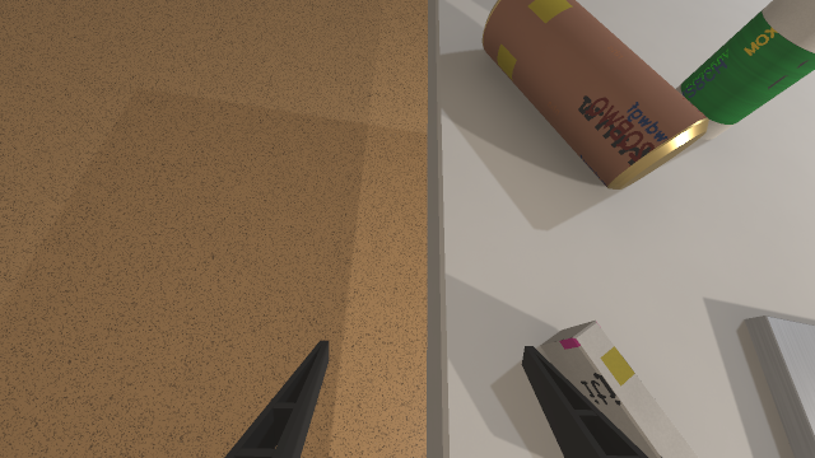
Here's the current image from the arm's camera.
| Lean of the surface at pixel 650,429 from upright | 88 deg |
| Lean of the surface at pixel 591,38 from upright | 71 deg |
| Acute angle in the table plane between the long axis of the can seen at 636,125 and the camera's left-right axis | 60 deg |
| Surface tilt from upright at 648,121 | 48 deg |
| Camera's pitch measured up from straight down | 29 deg |
